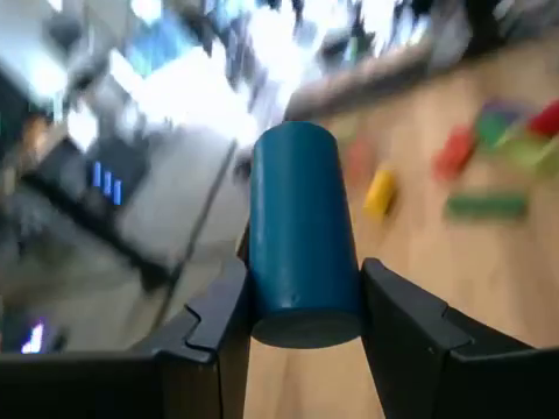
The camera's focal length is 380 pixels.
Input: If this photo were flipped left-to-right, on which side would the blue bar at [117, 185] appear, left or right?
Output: right
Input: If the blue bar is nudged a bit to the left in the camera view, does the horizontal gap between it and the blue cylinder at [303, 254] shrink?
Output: no
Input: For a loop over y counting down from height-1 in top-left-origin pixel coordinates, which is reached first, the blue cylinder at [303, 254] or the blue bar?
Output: the blue cylinder
